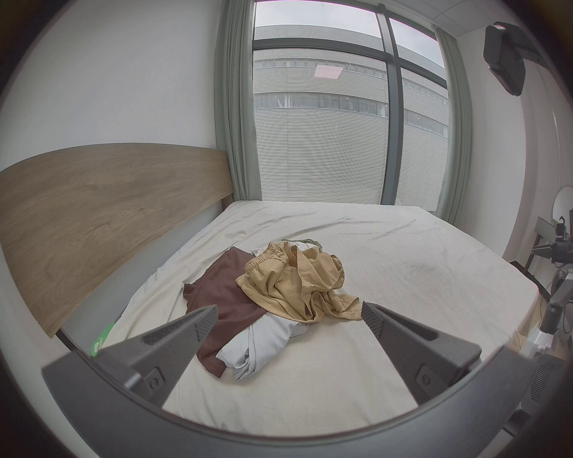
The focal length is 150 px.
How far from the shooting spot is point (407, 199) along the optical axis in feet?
4.717

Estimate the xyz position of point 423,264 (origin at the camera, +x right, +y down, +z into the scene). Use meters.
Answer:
(0.579, 0.152, 0.509)

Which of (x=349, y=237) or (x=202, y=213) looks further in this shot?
(x=202, y=213)

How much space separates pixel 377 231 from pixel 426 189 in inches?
51.42

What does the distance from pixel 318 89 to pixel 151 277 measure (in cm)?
185.1

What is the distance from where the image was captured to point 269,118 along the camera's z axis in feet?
4.144

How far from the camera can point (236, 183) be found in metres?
1.351

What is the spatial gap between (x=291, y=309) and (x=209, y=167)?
40.76 inches

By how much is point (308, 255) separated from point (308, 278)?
0.297 ft

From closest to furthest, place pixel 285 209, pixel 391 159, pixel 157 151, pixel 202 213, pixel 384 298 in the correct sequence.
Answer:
pixel 384 298 → pixel 157 151 → pixel 202 213 → pixel 285 209 → pixel 391 159

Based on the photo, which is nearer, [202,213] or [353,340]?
[353,340]

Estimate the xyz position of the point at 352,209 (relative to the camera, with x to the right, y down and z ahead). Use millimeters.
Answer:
(547, -164, 1210)

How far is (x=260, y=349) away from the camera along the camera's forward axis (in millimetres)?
241

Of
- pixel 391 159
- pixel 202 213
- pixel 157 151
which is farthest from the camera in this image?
pixel 391 159

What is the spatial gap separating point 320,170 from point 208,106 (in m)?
1.149

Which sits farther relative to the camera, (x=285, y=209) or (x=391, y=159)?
(x=391, y=159)

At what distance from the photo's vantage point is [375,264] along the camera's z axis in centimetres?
54.9

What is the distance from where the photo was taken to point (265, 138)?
1331 millimetres

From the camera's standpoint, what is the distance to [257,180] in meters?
1.362

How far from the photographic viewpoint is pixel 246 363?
0.707 ft

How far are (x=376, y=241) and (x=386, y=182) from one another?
111.4 centimetres

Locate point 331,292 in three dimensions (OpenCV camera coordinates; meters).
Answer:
(0.114, 0.163, 0.368)

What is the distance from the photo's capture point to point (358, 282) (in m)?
0.469
